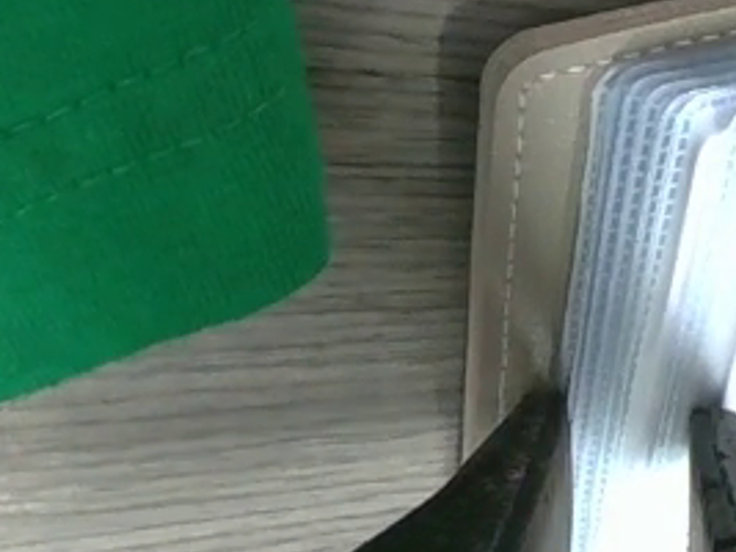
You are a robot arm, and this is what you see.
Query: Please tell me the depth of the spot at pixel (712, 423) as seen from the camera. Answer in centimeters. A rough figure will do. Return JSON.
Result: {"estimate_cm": 12}
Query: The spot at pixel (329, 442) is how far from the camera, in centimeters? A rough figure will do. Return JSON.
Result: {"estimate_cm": 15}
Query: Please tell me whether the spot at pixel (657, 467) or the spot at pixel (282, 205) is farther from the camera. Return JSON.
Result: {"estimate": "spot at pixel (657, 467)"}
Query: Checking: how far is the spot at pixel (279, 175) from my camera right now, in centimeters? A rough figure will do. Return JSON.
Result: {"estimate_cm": 10}
